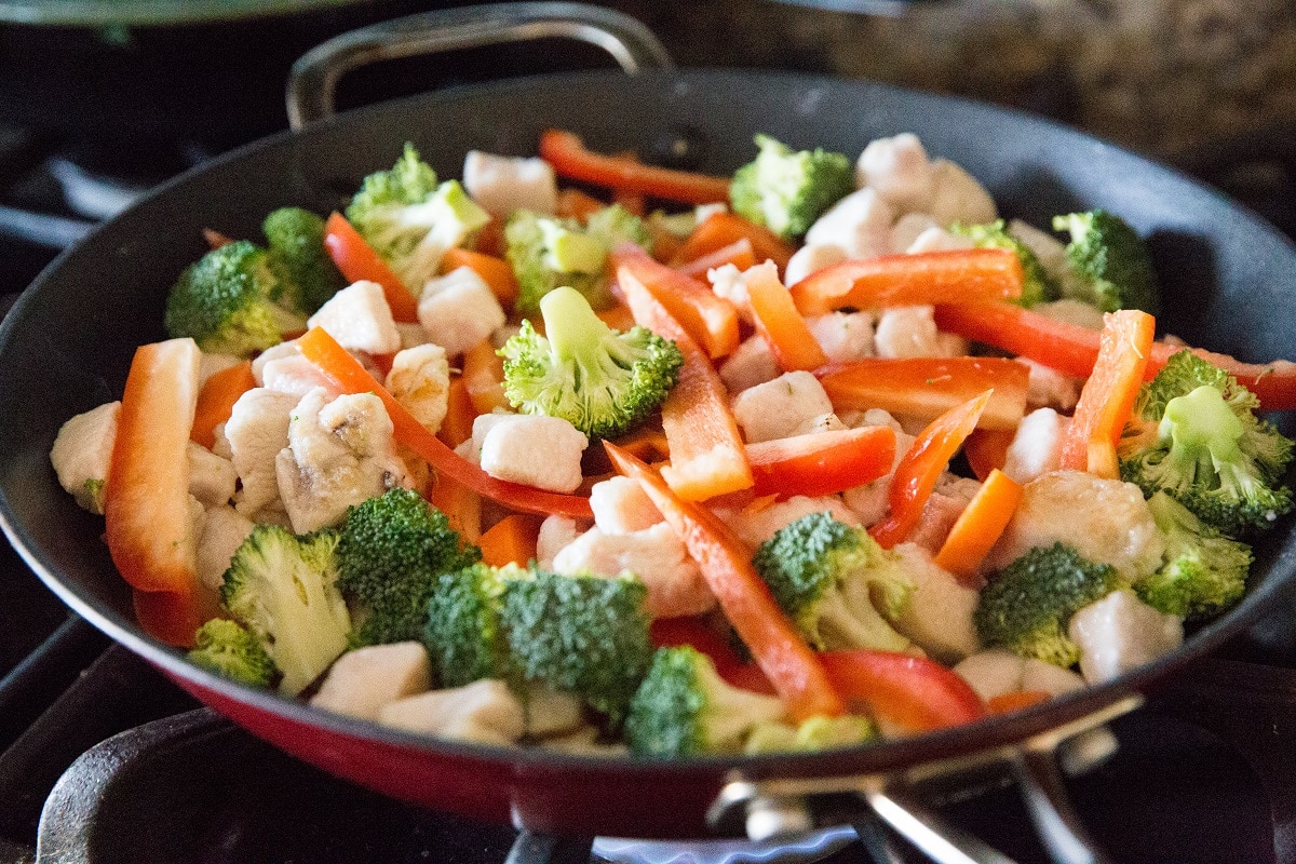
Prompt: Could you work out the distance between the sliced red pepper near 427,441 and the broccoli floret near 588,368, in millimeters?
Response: 41mm

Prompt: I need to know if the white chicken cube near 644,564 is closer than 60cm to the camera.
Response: yes

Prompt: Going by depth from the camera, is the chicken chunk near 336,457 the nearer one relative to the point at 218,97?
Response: yes

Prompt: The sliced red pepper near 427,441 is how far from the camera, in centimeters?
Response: 40.0cm

